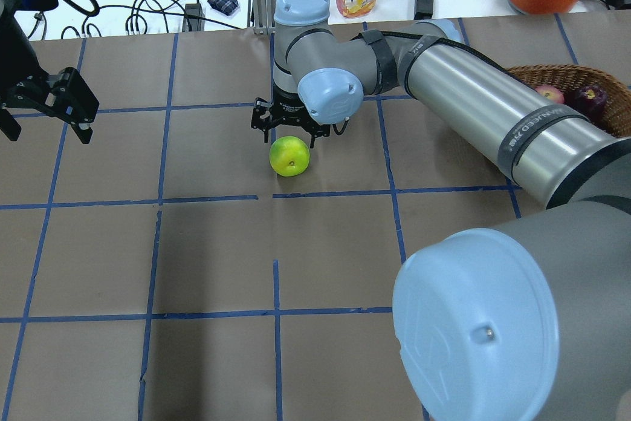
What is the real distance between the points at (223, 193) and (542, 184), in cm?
62.6
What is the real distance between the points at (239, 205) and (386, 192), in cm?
30.6
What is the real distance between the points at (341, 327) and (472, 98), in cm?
47.9
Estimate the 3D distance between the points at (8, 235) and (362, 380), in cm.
75.5
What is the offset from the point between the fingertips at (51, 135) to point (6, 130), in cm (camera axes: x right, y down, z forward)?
-4.4, -0.3, -1.9
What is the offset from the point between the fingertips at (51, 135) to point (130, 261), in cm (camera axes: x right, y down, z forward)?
-0.4, 20.0, 31.7
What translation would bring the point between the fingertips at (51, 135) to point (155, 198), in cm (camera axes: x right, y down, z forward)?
3.0, 7.3, 37.8
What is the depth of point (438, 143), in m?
0.911
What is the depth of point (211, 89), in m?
1.004
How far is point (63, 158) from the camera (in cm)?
95.0
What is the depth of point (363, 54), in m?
0.541
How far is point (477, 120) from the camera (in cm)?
42.1
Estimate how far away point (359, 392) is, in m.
0.721
